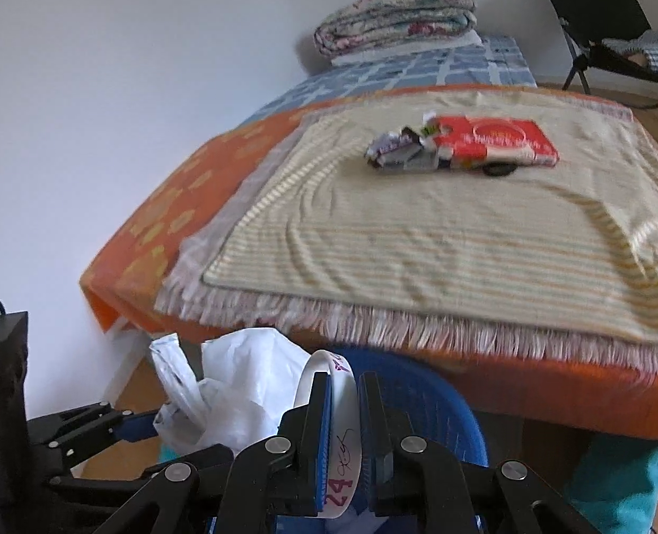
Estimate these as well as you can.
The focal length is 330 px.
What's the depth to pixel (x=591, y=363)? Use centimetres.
The depth is 15.8cm.

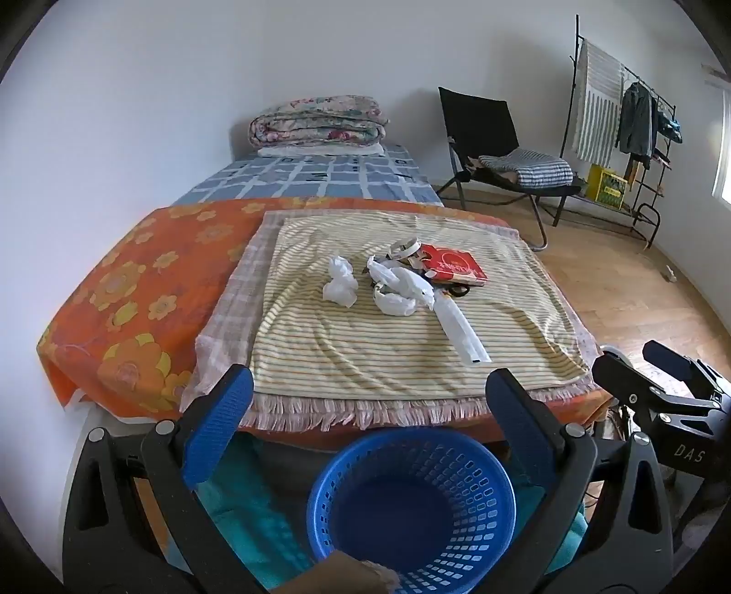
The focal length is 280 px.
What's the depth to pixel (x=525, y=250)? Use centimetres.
The depth is 61.8cm.

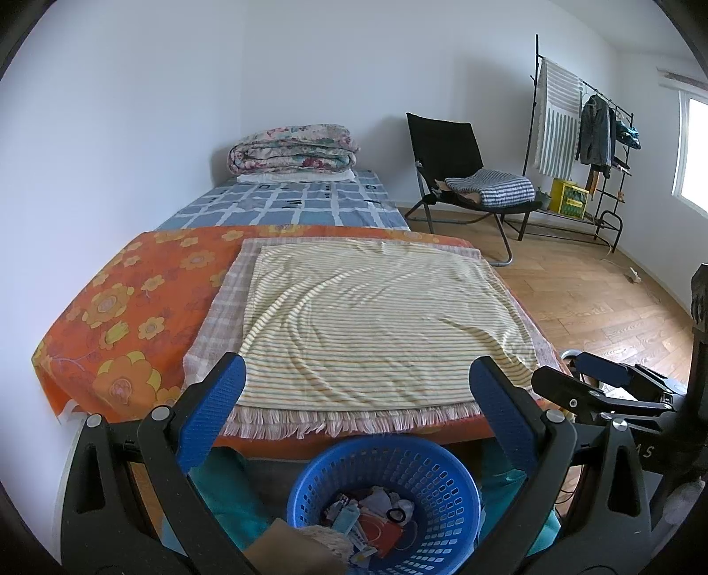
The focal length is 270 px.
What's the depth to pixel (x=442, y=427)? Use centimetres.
The depth is 31.6cm.

